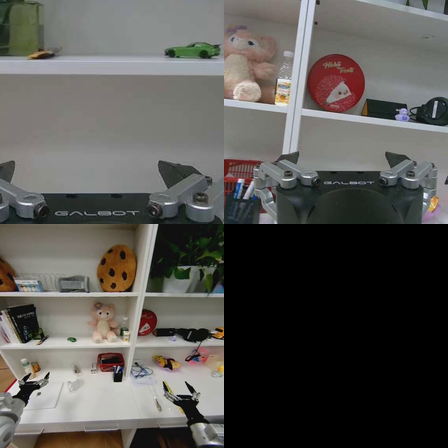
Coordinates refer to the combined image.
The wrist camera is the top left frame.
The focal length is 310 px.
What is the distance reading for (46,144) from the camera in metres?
0.67

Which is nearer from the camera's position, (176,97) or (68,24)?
(68,24)

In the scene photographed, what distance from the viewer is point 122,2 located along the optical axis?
61.6 centimetres

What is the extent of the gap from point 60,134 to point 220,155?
1.157 ft

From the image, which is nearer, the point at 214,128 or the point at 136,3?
the point at 136,3

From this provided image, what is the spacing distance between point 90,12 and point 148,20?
4.74 inches

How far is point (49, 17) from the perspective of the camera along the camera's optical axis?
609 millimetres

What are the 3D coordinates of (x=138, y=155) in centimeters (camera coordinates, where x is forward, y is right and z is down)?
(69.4, 5.7, 9.6)

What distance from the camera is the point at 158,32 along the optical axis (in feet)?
2.09

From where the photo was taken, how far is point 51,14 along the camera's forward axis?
1.996 feet

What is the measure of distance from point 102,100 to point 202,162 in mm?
261

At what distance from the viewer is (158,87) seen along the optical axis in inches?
26.08

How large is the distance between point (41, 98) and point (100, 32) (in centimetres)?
18.5

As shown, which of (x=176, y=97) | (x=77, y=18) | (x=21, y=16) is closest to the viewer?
(x=21, y=16)

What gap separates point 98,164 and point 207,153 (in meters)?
0.24

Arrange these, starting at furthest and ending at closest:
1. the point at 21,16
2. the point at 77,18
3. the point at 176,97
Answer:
1. the point at 176,97
2. the point at 77,18
3. the point at 21,16

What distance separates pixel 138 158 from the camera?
0.70 metres

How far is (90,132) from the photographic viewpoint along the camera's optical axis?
672 millimetres

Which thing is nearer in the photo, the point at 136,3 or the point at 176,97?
the point at 136,3

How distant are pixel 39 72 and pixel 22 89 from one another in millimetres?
259

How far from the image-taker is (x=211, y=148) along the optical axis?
705mm

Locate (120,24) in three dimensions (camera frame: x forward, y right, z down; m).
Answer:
(0.627, 0.017, -0.179)

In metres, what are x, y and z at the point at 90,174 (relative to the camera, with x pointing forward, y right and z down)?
(0.695, -0.048, 0.139)
